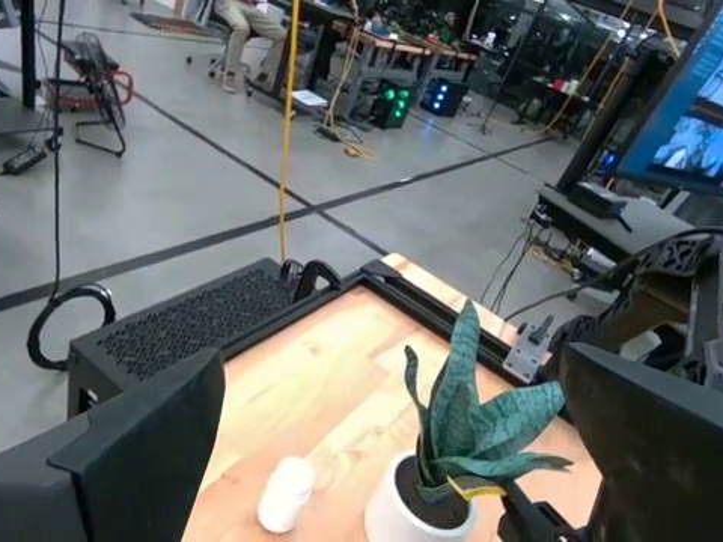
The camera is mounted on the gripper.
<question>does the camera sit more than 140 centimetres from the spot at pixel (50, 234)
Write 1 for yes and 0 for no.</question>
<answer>1</answer>
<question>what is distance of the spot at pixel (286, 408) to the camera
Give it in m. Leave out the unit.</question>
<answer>0.596</answer>
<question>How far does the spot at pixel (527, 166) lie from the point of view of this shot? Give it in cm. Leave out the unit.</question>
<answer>530.9</answer>
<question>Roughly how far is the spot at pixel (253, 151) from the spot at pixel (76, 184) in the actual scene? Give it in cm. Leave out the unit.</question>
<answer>135.0</answer>
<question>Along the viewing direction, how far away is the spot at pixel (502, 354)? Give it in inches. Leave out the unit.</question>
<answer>32.9</answer>
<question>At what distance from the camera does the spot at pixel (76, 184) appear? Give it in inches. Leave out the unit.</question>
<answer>92.7</answer>
